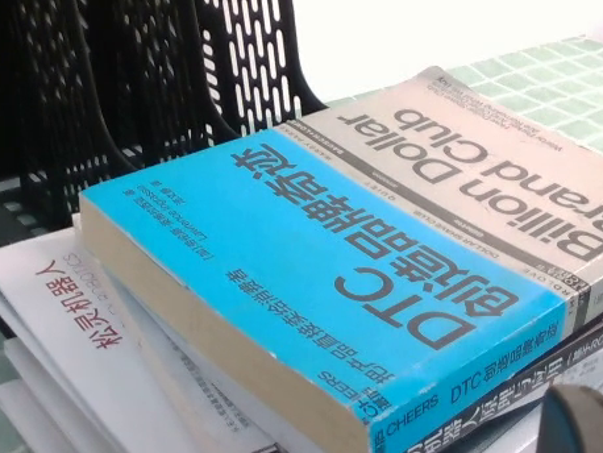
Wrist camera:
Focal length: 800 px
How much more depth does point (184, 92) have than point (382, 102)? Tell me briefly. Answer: Looks like 19.2 centimeters.
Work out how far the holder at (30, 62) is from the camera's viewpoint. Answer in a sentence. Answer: I'd say 55.3 centimeters.
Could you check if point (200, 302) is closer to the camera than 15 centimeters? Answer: no
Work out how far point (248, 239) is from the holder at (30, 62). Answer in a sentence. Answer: I get 30.7 centimeters.
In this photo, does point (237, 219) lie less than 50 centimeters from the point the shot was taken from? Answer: yes
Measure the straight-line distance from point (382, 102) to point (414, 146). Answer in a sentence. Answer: That's roughly 4.9 centimeters.
